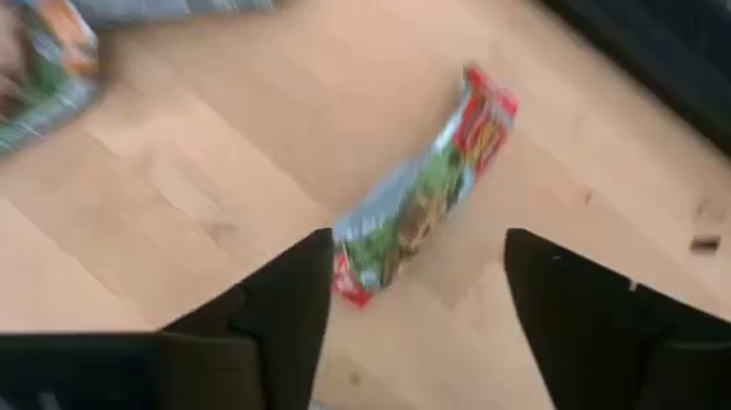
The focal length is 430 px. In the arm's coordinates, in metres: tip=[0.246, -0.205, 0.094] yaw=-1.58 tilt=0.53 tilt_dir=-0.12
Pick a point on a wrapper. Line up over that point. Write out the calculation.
Wrapper: pixel (381, 231)
Spot straight below the gripper: (391, 245)
Error right in the image ≈ -0.004 m
Error up in the image ≈ 0.006 m
Image right, in the arm's axes = (cos(yaw), sin(yaw)) = (cos(-1.58), sin(-1.58)) = (-0.009, -1.000)
Image up, in the arm's axes = (-sin(yaw), cos(yaw)) = (1.000, -0.009)
Move = error right · image right + error up · image up = -0.004 · (-0.009, -1.000) + 0.006 · (1.000, -0.009) = (0.006, 0.004) m
Goal = tip + move = (0.246, -0.205) + (0.006, 0.004) = (0.252, -0.201) m
Distance to move = √(0.006² + 0.004²) = 0.007 m
Lined up before moving (within 0.02 m)? 0.007 < 0.02, so yes
